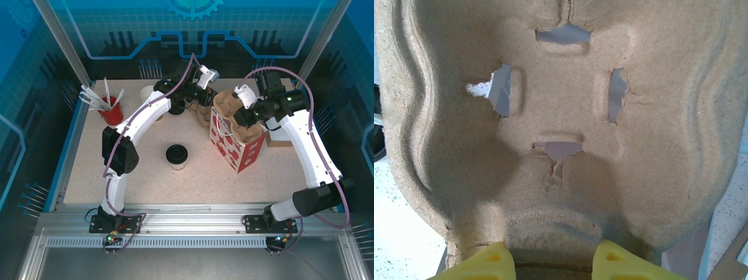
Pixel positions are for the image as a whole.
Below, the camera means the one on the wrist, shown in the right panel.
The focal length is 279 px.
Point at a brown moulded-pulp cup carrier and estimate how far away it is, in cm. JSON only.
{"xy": [556, 89], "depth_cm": 11.6}
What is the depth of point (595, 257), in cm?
7.9
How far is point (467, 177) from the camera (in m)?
0.10
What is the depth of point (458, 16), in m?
0.09
